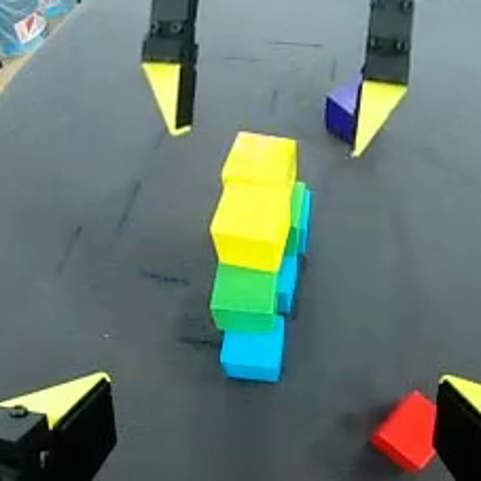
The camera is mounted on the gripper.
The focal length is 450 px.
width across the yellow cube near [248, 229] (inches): 1.3
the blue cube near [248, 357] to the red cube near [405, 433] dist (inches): 3.5
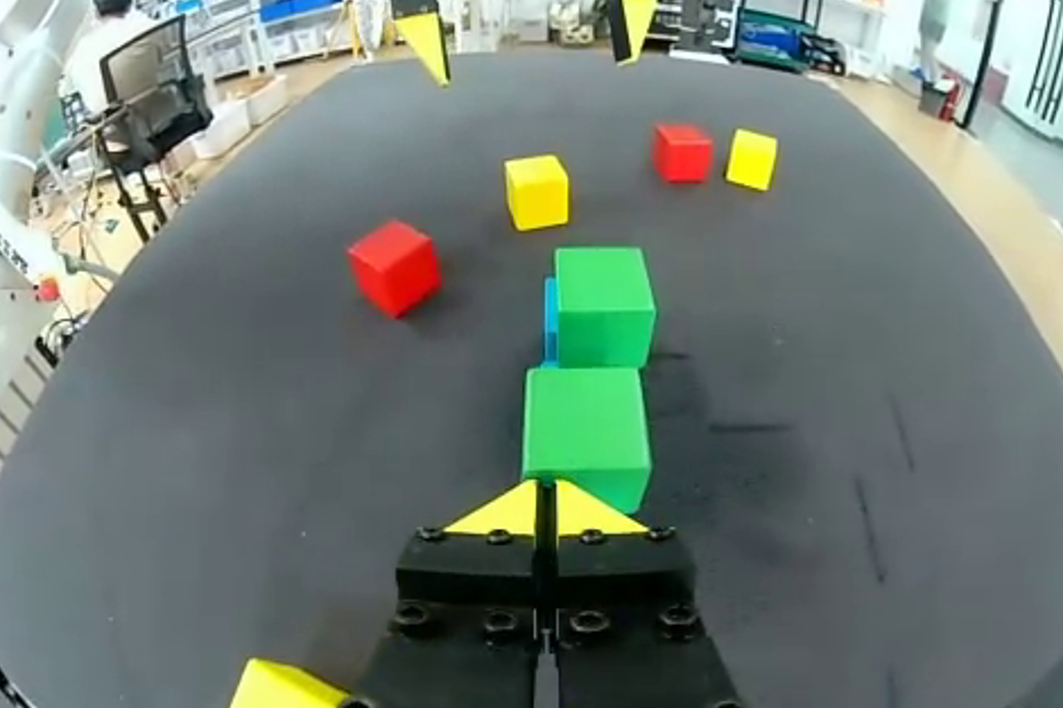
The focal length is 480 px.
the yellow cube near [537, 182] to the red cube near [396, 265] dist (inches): 3.6
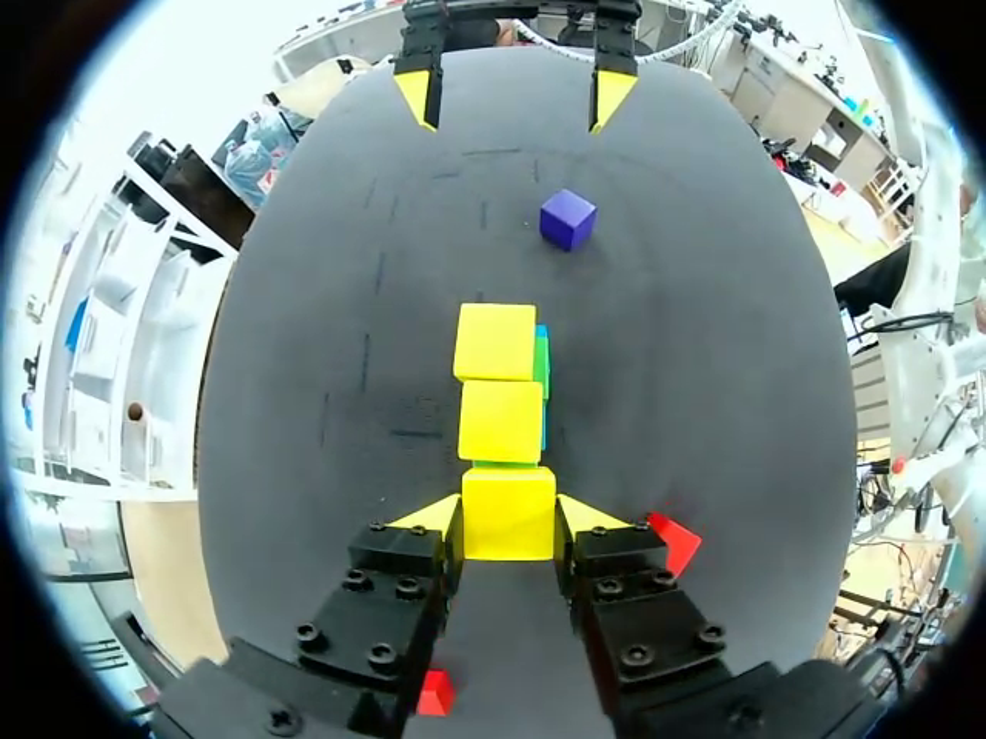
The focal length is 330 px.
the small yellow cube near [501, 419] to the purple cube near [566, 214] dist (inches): 6.4
